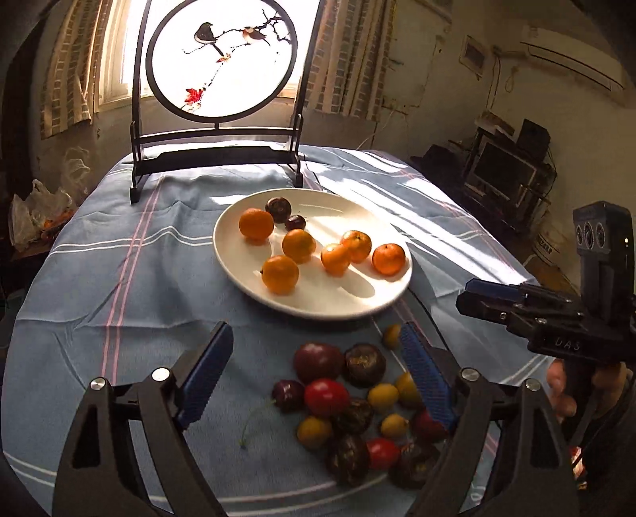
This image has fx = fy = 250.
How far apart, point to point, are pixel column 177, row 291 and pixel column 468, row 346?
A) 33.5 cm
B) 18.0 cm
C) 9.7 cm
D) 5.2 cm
A) 33.5 cm

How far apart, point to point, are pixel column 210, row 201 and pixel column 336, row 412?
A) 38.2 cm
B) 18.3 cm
A) 38.2 cm

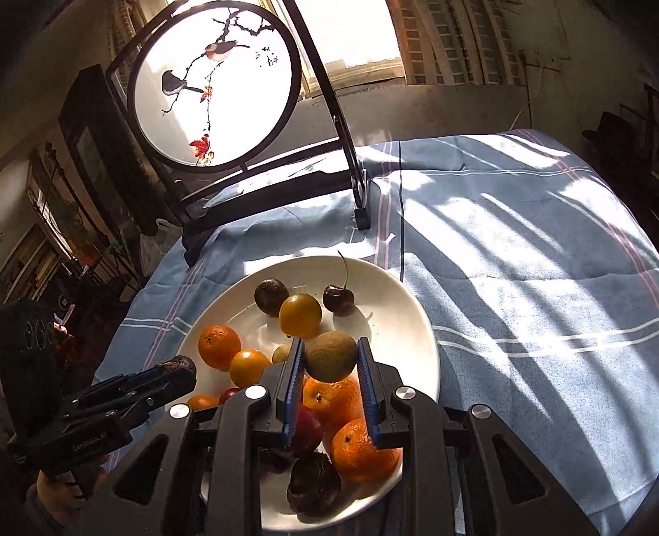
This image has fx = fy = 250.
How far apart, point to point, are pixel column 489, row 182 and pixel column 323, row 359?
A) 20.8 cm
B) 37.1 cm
B) 37.1 cm

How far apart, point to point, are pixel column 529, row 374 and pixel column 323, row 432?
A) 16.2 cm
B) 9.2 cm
A) 16.2 cm

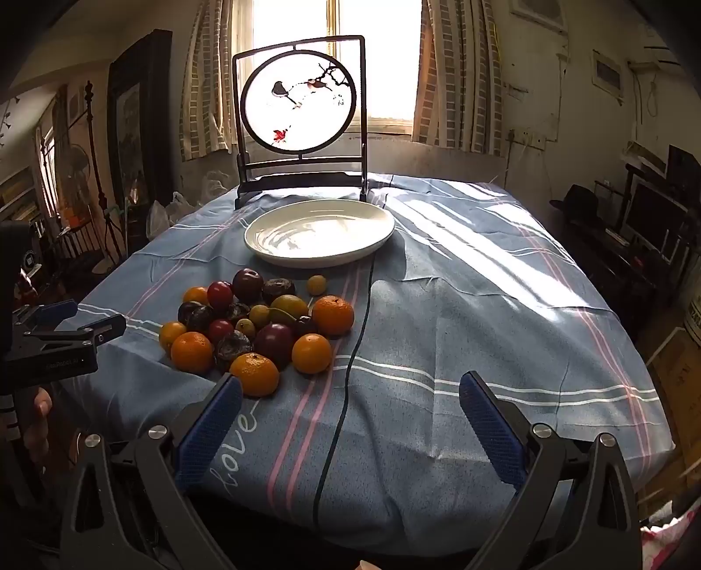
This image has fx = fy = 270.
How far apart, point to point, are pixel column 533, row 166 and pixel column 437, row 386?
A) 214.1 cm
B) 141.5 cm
B) 141.5 cm

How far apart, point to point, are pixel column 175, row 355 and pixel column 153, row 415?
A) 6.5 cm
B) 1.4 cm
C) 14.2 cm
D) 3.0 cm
A) 6.5 cm

